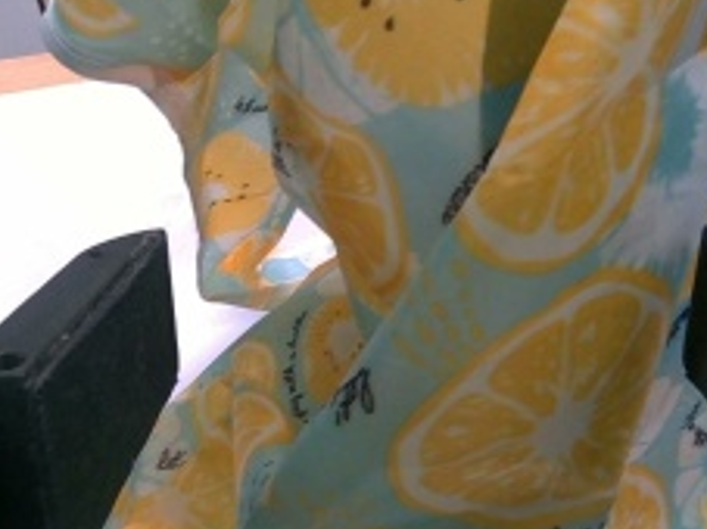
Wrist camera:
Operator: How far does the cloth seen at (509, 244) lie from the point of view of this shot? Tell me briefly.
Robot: Roughly 0.085 m.
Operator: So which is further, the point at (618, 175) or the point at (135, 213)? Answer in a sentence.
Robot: It's the point at (135, 213).
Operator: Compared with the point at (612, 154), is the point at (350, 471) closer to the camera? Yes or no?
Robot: No
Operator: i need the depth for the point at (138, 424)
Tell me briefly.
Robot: Roughly 0.094 m.
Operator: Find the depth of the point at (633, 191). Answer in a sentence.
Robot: It's about 0.089 m away.
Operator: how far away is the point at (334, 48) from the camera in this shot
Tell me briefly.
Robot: Roughly 0.099 m.
